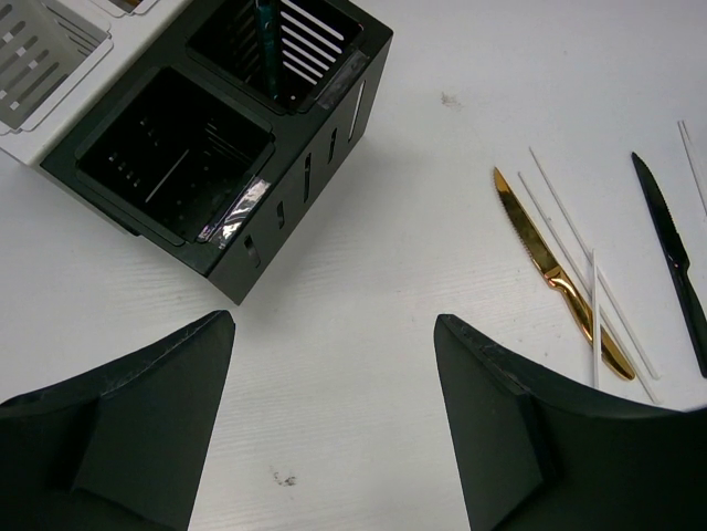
One person says the gold knife @ column 550, row 270 is left of the black knife @ column 674, row 249 in the camera view; another says right. Which word did the correct person use: left or right? -> left
Which side of the black knife @ column 674, row 249, right or left from the camera's view, is farther from the gold knife @ column 550, row 270 for a hand to reach in? -> right
